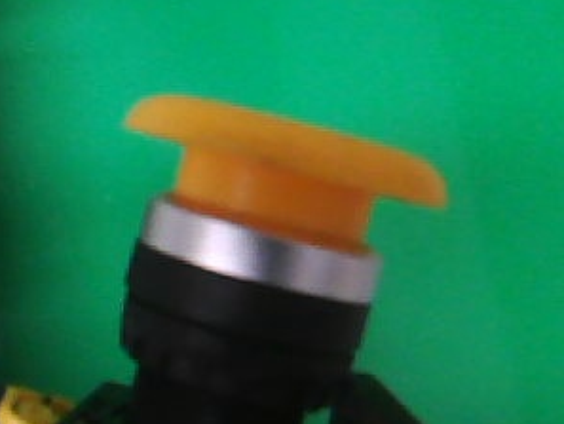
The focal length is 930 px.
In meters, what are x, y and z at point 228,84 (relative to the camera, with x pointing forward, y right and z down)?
(0.260, -0.015, -0.035)

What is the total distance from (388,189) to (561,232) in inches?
7.48

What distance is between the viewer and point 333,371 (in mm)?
107

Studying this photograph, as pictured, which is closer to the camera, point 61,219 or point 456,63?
point 61,219

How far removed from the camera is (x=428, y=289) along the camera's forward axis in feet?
0.89

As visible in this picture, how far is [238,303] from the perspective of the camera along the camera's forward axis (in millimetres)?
100

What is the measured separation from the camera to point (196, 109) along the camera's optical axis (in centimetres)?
10.7

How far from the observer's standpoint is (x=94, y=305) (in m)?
0.24

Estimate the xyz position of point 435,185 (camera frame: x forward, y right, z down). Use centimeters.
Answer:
(11.1, 1.7, -0.3)

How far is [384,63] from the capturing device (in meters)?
0.27

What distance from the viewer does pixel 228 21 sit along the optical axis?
0.859ft

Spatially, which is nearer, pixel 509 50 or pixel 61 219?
pixel 61 219

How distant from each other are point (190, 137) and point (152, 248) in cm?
1.3

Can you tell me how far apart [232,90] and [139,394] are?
0.16m

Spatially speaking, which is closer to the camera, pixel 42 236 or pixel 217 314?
pixel 217 314

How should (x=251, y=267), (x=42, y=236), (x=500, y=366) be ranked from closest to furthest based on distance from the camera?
(x=251, y=267) → (x=42, y=236) → (x=500, y=366)

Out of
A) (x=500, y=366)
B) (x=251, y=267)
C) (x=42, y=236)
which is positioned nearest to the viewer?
(x=251, y=267)

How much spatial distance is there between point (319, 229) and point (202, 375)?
0.02 m

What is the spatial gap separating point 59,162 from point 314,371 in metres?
0.15

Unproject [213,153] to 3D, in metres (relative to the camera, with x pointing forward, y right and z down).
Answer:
(0.106, -0.008, -0.007)

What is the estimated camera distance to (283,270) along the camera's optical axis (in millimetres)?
101

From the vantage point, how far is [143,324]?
4.14 inches

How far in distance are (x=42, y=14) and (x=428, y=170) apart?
165 millimetres
